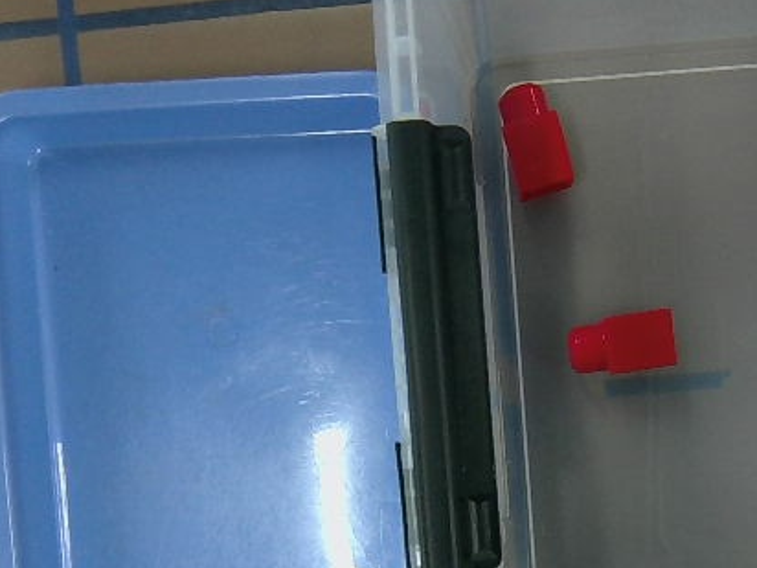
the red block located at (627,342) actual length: 5.6 cm.
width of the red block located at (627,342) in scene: 3.1 cm.
